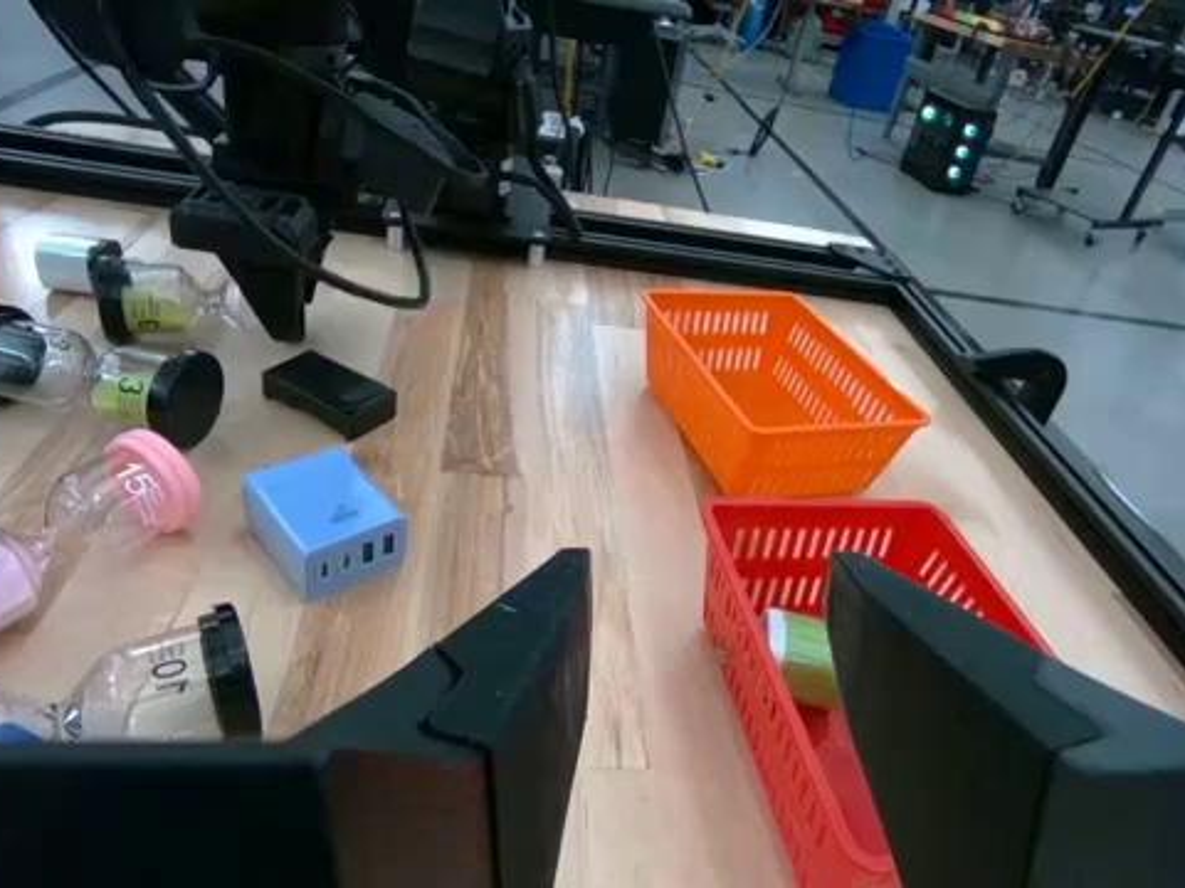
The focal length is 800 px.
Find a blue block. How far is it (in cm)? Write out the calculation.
Position in the image: (329, 529)
Edges: (266, 544), (381, 495)
Size in pixels = sqrt((381 - 266)**2 + (544 - 495)**2) = 125 px
True size ~ 4.8 cm
Depth = focal length * true size / size in pixels = 800 * 4.8 / 125 = 30.7 cm
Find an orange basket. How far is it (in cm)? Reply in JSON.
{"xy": [835, 432], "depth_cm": 39.8}
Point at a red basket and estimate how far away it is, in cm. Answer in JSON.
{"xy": [773, 538], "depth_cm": 33.7}
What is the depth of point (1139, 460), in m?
2.569
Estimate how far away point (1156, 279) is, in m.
4.129
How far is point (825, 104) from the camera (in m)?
5.551
